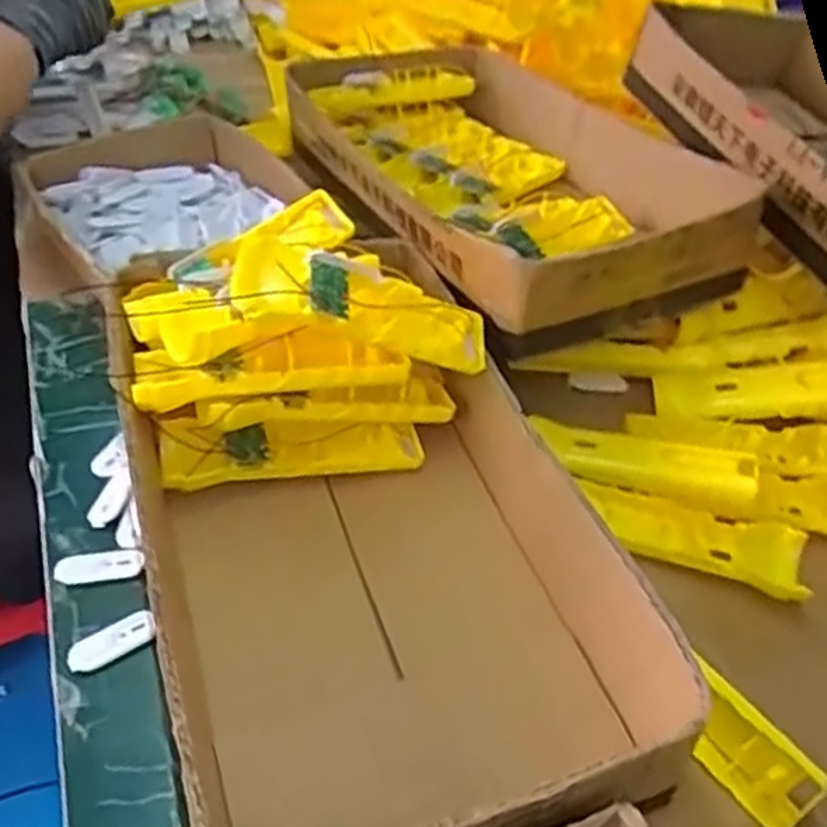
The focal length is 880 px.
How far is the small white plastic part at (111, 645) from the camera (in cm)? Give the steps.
Edges: (67, 666), (154, 623)
True size ≈ 5.4 cm
Size in the image = √((154 - 67)² + (666 - 623)²) = 97 px
Depth = focal length · true size / size in the image = 880 · 5.4 / 97 = 49.0 cm
